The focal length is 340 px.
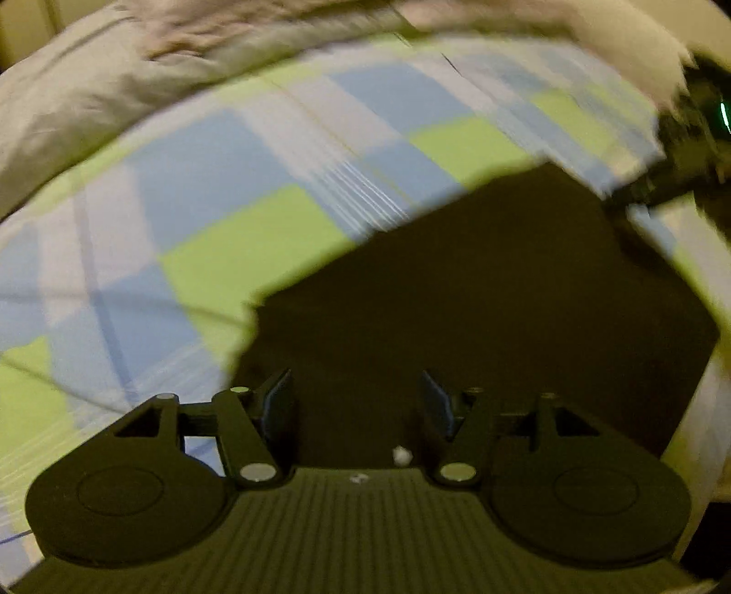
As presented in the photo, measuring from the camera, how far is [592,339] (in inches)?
9.78

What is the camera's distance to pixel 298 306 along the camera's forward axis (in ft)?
0.799

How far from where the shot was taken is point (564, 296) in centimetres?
26.5

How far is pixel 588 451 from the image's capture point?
0.207 ft

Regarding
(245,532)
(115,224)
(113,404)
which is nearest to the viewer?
(245,532)

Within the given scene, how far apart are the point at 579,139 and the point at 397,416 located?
0.467 meters

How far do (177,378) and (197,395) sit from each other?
0.069 ft

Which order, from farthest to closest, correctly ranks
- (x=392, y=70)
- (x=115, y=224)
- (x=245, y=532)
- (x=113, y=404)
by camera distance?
(x=392, y=70)
(x=115, y=224)
(x=113, y=404)
(x=245, y=532)

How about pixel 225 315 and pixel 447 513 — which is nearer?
pixel 447 513

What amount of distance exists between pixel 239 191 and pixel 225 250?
6.6cm

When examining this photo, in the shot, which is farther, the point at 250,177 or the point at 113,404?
the point at 250,177

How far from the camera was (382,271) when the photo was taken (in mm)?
261

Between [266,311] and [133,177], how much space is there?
0.771 ft

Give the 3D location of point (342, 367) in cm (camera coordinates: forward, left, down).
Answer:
(22.5, 1.5, 4.3)

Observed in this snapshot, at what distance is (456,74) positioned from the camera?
0.430 m

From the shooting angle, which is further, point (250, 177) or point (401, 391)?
point (250, 177)

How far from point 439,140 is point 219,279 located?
267 mm

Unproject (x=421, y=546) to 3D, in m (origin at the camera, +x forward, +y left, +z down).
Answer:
(0.045, -0.009, 0.040)

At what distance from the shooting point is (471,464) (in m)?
0.066

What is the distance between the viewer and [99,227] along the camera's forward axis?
26.4 cm

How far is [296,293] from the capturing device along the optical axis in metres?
0.248

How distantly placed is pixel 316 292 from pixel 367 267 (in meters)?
0.043

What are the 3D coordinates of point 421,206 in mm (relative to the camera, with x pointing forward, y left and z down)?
(296, -49, -85)
